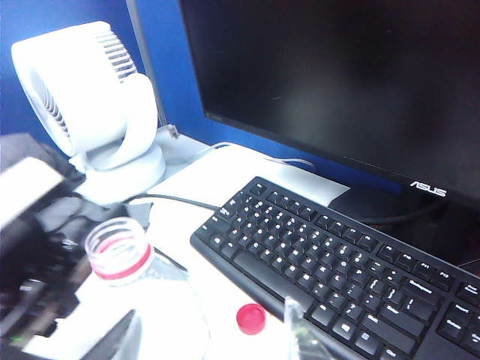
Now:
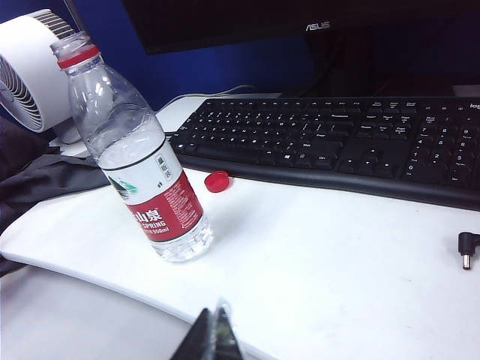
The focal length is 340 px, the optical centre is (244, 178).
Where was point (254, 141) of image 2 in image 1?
[306, 277]
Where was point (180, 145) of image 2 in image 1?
[217, 240]
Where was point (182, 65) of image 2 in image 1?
hidden
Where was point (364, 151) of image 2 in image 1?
out of view
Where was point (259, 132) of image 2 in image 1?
[314, 264]
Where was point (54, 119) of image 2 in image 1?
[85, 147]
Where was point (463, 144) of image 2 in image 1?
out of view
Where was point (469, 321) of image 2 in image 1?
out of view
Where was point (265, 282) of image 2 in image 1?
out of view
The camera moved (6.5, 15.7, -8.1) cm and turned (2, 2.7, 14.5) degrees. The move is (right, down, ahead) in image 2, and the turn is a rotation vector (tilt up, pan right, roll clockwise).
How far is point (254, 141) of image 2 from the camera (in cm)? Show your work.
Same point in image 1: (306, 277)
Lens distortion: small
Without the rotation = (306, 277) rotated by (-2, -2.7, -14.5) degrees = (315, 272)
Disparity in y = 272 - 141 = 131 px
Pixels from centre = 272 - 178 = 94 px
Depth = (focal length · move down - pixels from centre · move ahead) / disparity = (340 · 15.7 - 94 · (-8.1)) / 131 = (5338 - (-761.4)) / 131 = 6099.4 / 131 = 46.6 cm
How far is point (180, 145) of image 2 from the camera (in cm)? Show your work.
Same point in image 1: (217, 240)
Lens distortion: small
Without the rotation = (217, 240) rotated by (-2, -2.7, -14.5) degrees = (219, 259)
Disparity in y = 259 - 145 = 114 px
Pixels from centre = 259 - 178 = 81 px
Depth = (focal length · move down - pixels from centre · move ahead) / disparity = (340 · 15.7 - 81 · (-8.1)) / 114 = (5338 - (-656.1)) / 114 = 5994.1 / 114 = 52.6 cm
